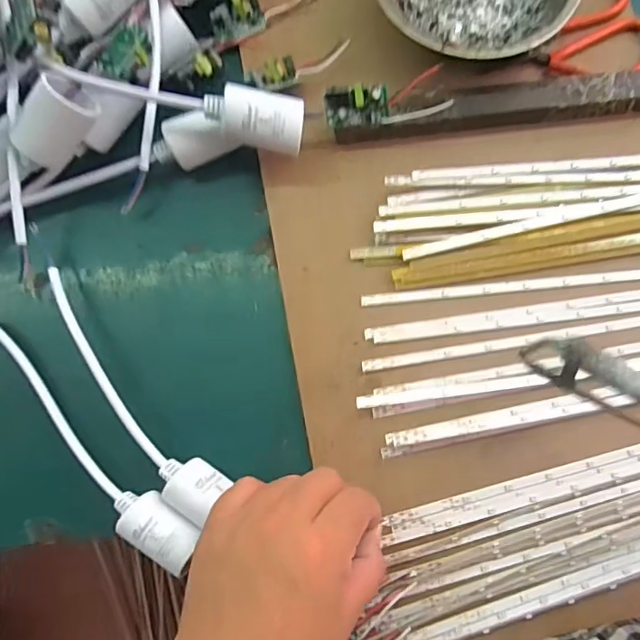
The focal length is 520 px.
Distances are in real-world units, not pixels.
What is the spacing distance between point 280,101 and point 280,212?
0.062 metres

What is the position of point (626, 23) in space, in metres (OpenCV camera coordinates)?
(0.203, -0.195, 0.328)

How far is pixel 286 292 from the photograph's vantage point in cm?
32.5

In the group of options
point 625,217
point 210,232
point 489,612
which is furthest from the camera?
point 210,232

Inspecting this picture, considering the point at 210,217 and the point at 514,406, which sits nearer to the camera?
the point at 514,406

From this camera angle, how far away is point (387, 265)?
317 millimetres

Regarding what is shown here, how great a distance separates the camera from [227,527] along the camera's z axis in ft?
0.816

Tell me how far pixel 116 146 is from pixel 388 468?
256 mm

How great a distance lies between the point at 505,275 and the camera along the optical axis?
0.305 meters

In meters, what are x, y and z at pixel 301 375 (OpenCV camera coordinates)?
(-0.009, 0.034, 0.313)

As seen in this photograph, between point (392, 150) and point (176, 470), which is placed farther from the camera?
point (392, 150)

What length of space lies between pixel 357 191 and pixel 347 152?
0.027 meters

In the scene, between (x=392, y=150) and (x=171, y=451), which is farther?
(x=392, y=150)

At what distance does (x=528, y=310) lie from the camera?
300mm

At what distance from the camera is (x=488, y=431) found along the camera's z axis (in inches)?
11.10

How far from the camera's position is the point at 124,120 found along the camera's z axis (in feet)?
1.152

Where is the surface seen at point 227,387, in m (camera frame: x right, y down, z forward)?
(-0.053, 0.042, 0.325)

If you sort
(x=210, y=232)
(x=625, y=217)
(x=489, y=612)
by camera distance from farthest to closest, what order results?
(x=210, y=232), (x=625, y=217), (x=489, y=612)

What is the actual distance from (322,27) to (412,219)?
0.473ft

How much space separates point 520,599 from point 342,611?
0.105 meters

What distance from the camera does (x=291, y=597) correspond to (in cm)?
21.7

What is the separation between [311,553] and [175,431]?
0.124 metres

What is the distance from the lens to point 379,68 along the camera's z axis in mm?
349
